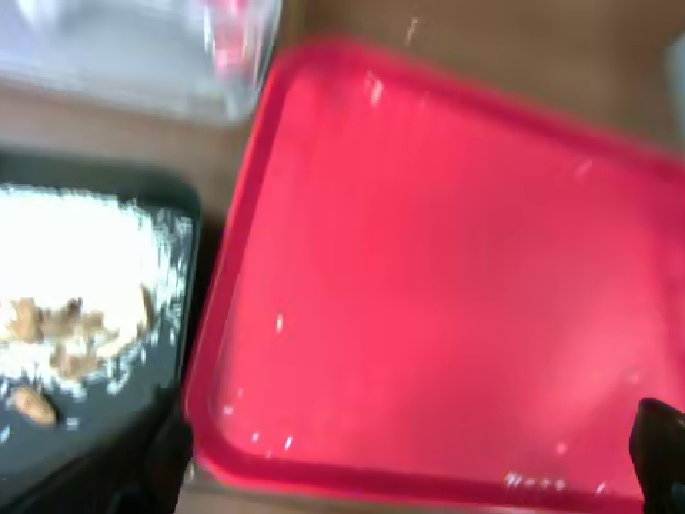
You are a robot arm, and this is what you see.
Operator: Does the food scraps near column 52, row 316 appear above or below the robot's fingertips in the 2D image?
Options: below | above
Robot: above
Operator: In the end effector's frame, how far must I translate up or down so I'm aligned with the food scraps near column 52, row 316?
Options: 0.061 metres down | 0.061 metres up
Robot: 0.061 metres down
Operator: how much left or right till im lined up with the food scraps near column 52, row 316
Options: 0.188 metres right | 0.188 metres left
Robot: 0.188 metres left
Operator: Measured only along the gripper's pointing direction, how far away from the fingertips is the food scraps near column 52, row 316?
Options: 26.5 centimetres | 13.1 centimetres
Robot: 13.1 centimetres
